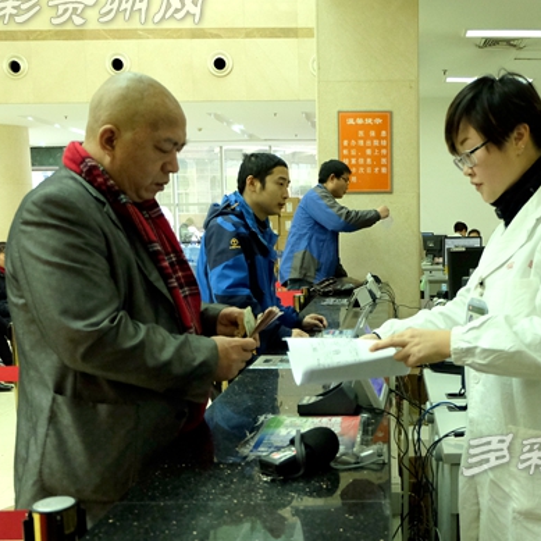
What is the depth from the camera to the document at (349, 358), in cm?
108.0
